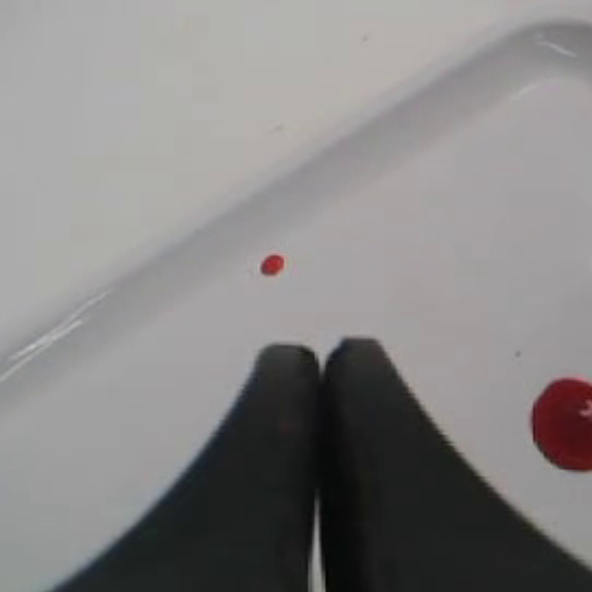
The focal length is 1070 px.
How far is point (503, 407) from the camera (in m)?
0.27
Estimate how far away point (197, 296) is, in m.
0.31
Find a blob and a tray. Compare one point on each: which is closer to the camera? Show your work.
Blob: at (577, 427), depth ≈ 25.9 cm
Tray: at (555, 40), depth ≈ 31.5 cm
Comparison: 25.9 < 31.5
Closer to the camera: blob
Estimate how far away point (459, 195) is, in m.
0.30
